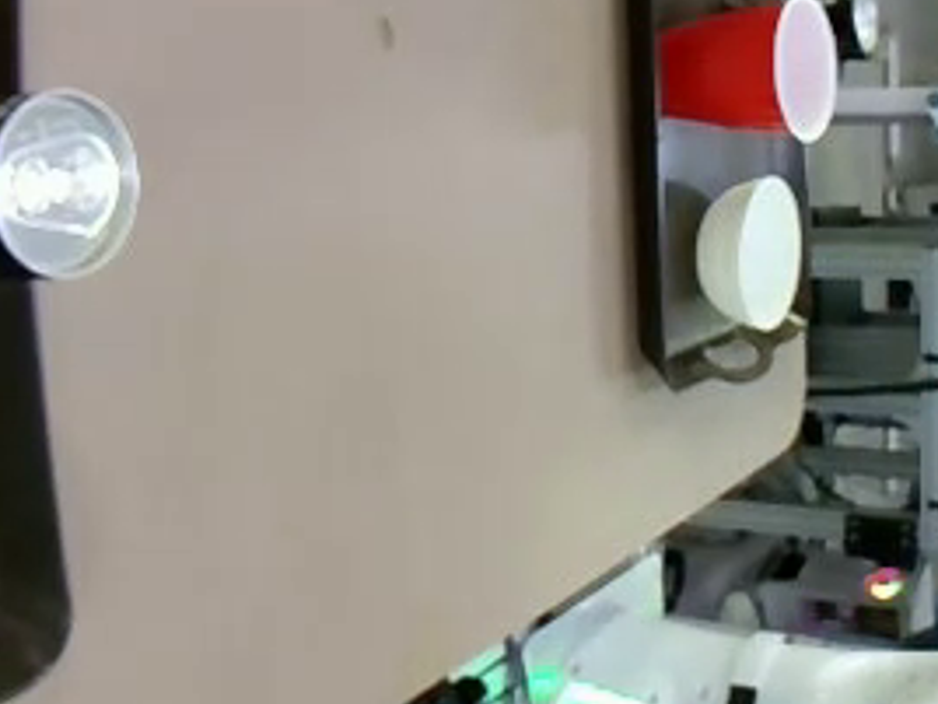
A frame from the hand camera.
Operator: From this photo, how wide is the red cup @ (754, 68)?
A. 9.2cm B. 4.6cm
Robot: A
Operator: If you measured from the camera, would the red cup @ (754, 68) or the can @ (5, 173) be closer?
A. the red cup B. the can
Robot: B
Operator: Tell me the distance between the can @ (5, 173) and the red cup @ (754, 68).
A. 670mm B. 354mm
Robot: A
